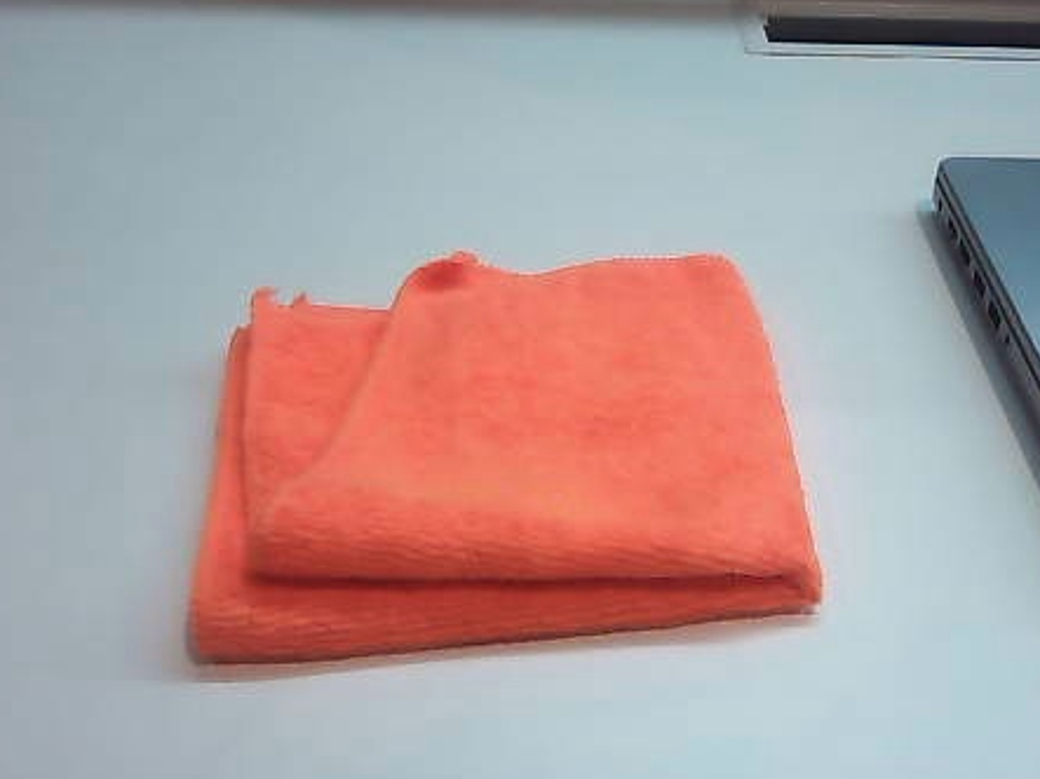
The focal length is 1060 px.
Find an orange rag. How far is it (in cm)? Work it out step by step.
Location: (510, 454)
Endpoints: (214, 473), (784, 419)
Size in pixels = sqrt((784 - 214)**2 + (473 - 419)**2) = 573 px
True size ~ 16.3 cm
Depth = focal length * true size / size in pixels = 1060 * 16.3 / 573 = 30.2 cm
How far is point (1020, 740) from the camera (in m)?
0.246
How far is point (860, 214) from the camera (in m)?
0.448
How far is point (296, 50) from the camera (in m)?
0.579
